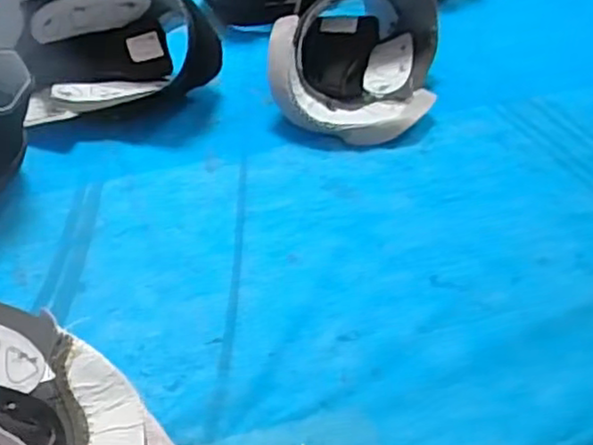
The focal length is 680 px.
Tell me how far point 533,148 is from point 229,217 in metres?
0.380

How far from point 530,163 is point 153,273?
0.454 meters

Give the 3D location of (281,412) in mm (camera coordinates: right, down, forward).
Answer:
(-12, 145, 515)

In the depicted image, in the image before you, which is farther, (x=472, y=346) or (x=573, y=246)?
(x=573, y=246)

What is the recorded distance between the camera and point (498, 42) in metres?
1.036

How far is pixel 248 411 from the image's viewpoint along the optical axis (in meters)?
0.510

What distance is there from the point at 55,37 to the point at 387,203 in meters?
0.431

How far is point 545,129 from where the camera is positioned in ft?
2.876

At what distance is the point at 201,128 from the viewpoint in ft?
2.567

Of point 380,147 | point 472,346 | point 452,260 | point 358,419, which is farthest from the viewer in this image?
point 380,147

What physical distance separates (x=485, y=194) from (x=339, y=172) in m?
0.150

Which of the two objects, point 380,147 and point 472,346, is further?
point 380,147

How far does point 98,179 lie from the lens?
687 mm

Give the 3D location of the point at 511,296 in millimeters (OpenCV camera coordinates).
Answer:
(188, 69, 655)

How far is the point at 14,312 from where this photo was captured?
49.0 cm

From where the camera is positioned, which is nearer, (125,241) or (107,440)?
(107,440)

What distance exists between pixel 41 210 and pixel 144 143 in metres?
0.156

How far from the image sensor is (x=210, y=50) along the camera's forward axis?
0.808 metres

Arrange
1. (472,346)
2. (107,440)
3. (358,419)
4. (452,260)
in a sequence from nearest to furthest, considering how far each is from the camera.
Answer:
(107,440) → (358,419) → (472,346) → (452,260)

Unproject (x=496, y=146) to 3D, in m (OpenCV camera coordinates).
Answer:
(0.220, -0.083, 0.844)

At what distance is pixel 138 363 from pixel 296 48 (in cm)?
43.3

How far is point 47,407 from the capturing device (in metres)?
0.442

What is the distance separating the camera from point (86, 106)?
2.461ft
